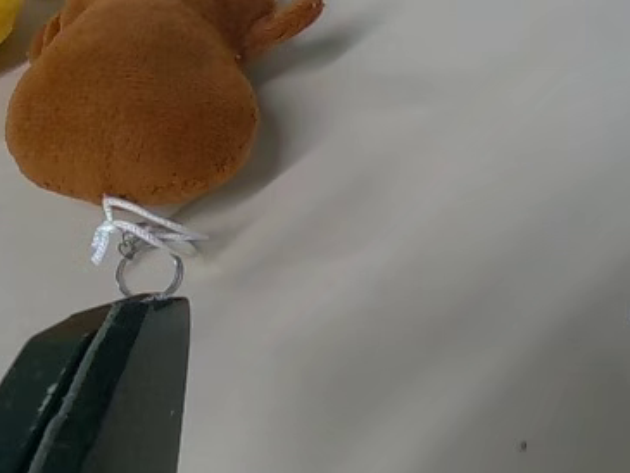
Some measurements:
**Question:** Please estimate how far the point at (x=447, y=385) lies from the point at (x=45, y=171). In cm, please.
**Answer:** approximately 11.4cm

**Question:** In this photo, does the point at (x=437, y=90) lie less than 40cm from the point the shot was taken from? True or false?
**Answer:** true

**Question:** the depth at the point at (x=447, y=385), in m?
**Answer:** approximately 0.157m

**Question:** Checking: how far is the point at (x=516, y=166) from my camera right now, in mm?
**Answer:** approximately 188mm

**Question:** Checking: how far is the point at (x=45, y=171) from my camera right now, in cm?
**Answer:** approximately 17.7cm

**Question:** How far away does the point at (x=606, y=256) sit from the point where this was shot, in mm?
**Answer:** approximately 170mm

